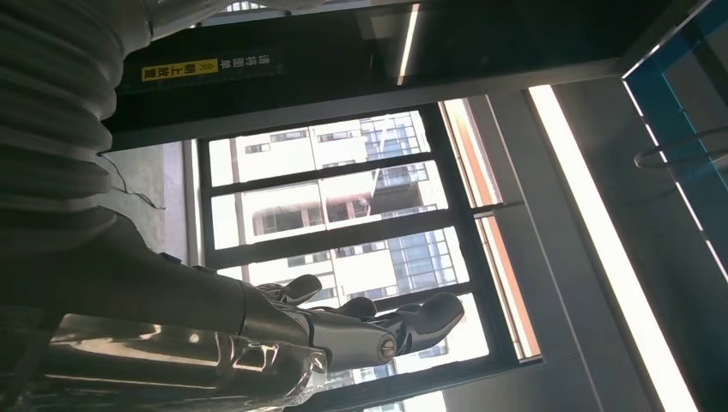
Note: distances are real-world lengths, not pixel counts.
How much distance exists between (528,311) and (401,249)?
101.8 cm

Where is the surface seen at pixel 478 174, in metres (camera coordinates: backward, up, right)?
(-3.078, 0.301, 0.967)

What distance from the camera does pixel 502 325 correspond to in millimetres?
2684

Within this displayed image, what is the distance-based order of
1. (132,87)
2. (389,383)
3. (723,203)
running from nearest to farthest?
1. (132,87)
2. (723,203)
3. (389,383)

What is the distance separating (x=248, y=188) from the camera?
2957 mm

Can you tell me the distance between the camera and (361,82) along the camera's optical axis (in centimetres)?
42.3

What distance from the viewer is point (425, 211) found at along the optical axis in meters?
2.914

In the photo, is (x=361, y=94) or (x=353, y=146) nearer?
(x=361, y=94)

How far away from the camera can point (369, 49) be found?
16.83 inches

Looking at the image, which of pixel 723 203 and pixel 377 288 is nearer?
pixel 723 203

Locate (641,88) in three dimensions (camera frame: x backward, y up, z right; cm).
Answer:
(-147.7, 49.3, 112.8)

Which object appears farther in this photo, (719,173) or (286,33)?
(719,173)

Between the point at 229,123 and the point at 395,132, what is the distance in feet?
9.175

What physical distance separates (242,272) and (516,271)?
6.747 ft

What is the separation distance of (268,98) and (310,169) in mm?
2634

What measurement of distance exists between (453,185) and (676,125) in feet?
5.361

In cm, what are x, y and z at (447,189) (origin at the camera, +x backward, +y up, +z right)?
(-297.5, 17.3, 68.4)

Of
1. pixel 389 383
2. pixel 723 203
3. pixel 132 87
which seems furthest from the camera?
pixel 389 383

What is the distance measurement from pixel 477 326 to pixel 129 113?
271.0 centimetres

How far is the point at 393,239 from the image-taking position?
9.358 ft

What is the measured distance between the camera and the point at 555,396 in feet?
8.055

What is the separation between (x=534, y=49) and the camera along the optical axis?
44.8 centimetres

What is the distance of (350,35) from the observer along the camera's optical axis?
0.428 meters
